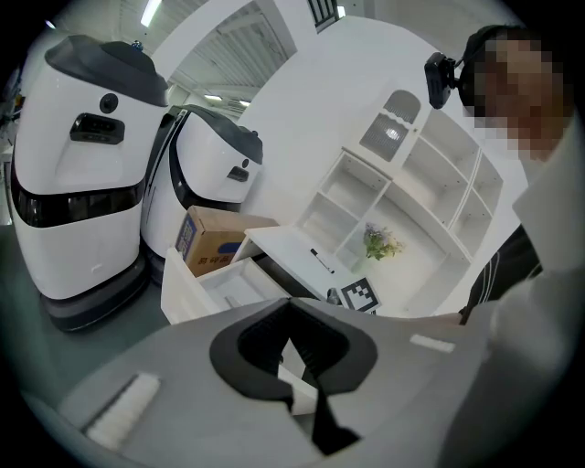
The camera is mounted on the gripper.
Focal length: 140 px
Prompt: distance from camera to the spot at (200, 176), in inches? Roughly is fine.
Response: 22 inches

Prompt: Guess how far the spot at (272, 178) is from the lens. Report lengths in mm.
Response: 1043 millimetres

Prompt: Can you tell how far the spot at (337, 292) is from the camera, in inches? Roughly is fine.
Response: 8 inches

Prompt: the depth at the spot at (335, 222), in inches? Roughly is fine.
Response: 35 inches

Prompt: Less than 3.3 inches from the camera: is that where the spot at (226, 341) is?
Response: Yes

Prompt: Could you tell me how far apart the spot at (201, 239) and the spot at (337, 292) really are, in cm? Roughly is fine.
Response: 44 centimetres

